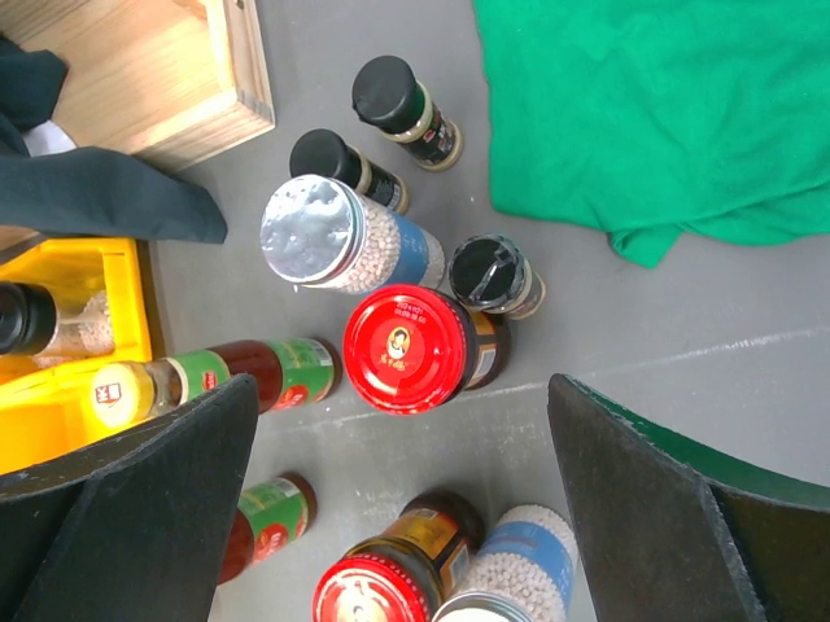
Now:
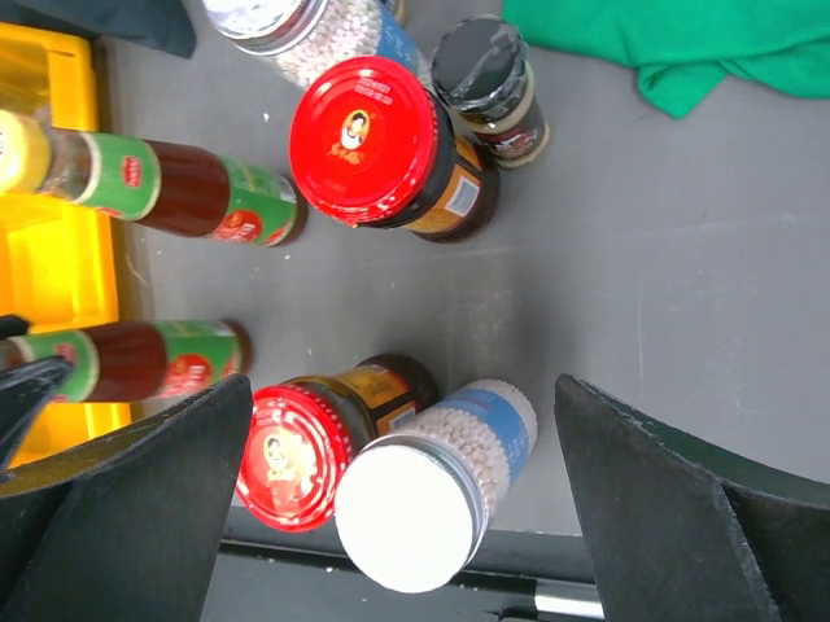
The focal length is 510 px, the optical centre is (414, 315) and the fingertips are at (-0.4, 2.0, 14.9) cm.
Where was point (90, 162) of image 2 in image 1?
[180, 385]
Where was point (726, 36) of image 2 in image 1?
[678, 207]
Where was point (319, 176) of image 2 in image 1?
[372, 381]
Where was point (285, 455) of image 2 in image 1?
[370, 618]
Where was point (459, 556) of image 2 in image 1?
out of view
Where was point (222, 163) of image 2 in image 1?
[272, 350]
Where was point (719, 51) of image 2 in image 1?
[674, 217]
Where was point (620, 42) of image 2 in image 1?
[592, 214]
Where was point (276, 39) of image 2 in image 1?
[328, 277]
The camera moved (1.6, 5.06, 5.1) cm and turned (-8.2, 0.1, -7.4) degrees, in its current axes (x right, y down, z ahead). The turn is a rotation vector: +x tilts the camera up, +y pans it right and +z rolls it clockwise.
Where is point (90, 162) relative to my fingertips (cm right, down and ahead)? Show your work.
Match in image 1: (180, 385)
Lens distortion: small
Corrected for the turn = (180, 385) rotated by (8.2, -0.1, 7.4) degrees = (178, 281)
Parallax in y = 281 − 162 = 119 px
Pixels from centre = 281 − 315 = -34 px
Depth = (focal length × move down − pixels from centre × move ahead) ÷ parallax = (510 × 5.06 − (-34) × 5.1) ÷ 119 = (2580.6 − (-173.4)) ÷ 119 = 2754 ÷ 119 = 23.1 cm
Right of the camera ≈ -14.9 cm
Down from the camera ≈ -7.0 cm
Offset = (right, down, depth) − fingertips = (-14.9, -7.0, 23.1) − (-0.4, 2.0, 14.9) = (-14.5, -9.0, 8.2) cm
Between the fingers? no
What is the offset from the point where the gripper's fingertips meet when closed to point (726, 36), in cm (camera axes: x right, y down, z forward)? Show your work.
Match in image 1: (678, 207)
Lens distortion: small
Corrected for the turn = (678, 207) rotated by (8.2, -0.1, 7.4) degrees = (704, 165)
Parallax in y = 165 − 36 = 129 px
Pixels from centre = 165 − 315 = -150 px
Depth = (focal length × move down − pixels from centre × move ahead) ÷ parallax = (510 × 5.06 − (-150) × 5.1) ÷ 129 = (2580.6 − (-765)) ÷ 129 = 3345.6 ÷ 129 = 25.9 cm
Right of the camera ≈ 16.1 cm
Down from the camera ≈ -14.4 cm
Offset = (right, down, depth) − fingertips = (16.1, -14.4, 25.9) − (-0.4, 2.0, 14.9) = (16.5, -16.4, 11.0) cm
Between the fingers? no
